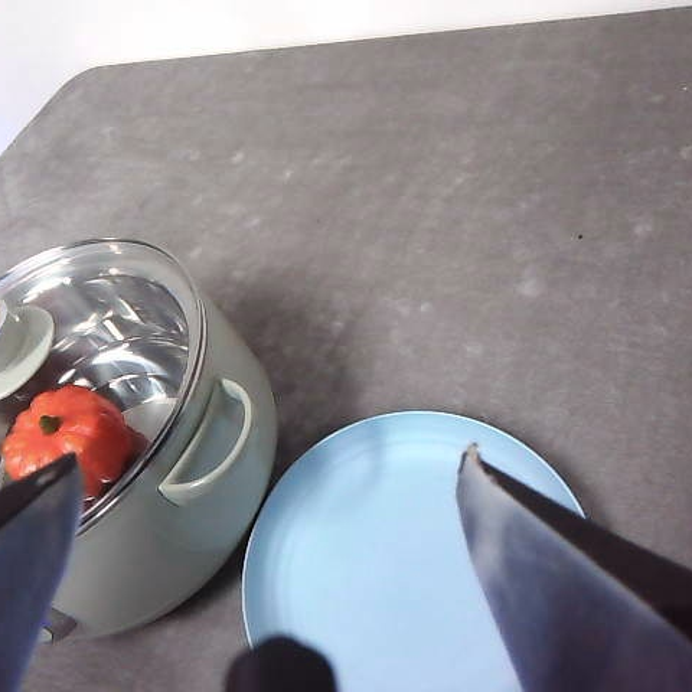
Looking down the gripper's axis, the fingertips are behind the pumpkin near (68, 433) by 25 cm.
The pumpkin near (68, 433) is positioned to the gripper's left.
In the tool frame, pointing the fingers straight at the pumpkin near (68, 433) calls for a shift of 13 cm to the left and 13 cm down.
